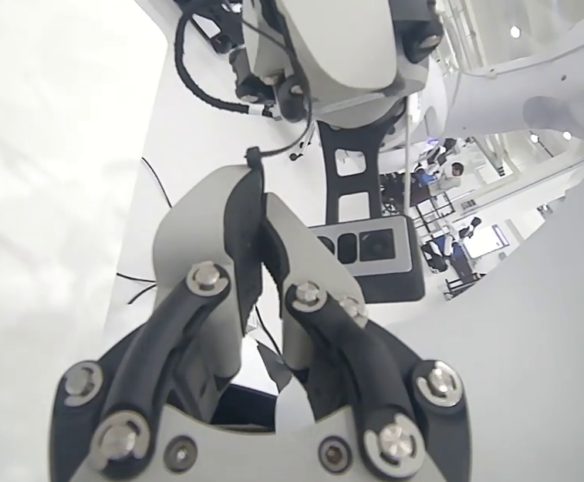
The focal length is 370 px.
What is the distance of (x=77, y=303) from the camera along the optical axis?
279 mm

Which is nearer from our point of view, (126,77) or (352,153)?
(352,153)

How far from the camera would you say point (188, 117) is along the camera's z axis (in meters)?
1.968

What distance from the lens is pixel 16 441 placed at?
0.212m

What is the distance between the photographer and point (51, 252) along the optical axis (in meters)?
0.273

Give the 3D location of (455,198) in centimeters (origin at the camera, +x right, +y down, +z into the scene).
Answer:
(225.6, -59.4, 525.0)

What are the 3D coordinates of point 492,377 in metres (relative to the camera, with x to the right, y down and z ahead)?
(0.167, 0.114, 0.332)

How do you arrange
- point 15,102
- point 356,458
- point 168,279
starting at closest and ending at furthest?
1. point 356,458
2. point 168,279
3. point 15,102

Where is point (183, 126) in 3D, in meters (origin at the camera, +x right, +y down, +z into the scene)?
(-0.583, -0.619, 1.894)

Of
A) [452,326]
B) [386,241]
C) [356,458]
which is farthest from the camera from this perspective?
[452,326]

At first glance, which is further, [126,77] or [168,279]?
[126,77]

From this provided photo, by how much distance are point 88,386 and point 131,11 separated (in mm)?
626

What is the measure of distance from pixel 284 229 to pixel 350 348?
41mm

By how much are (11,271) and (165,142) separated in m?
1.580

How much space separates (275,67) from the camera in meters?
0.131

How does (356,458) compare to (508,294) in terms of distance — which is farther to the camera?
(508,294)

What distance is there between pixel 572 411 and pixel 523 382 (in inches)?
1.45

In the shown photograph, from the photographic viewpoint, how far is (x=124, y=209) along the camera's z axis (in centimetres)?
36.1

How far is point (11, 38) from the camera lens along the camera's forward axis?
30.2 centimetres

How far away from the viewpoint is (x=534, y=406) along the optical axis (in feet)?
1.014

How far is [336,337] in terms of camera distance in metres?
0.080

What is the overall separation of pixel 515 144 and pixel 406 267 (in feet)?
20.200

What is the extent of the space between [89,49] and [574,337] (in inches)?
21.87
